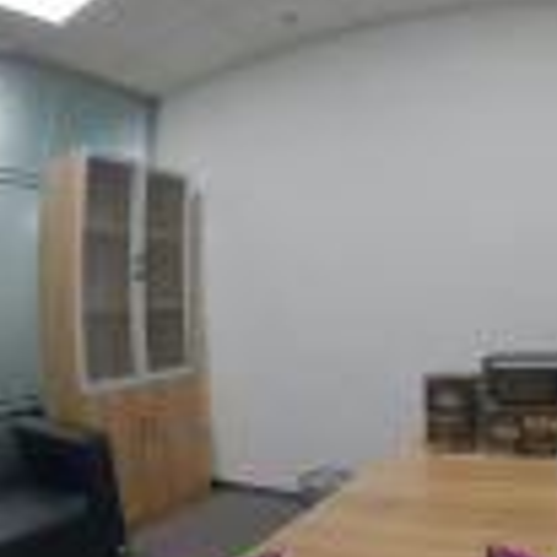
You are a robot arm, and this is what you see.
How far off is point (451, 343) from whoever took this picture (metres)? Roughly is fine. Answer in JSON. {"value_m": 1.94}
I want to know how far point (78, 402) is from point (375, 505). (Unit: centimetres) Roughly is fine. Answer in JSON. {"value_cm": 172}
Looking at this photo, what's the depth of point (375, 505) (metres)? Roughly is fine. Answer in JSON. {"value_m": 0.59}
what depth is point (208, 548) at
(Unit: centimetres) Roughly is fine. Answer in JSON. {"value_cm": 184}
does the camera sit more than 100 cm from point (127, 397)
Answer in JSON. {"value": true}
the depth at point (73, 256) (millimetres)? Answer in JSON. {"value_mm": 1954}
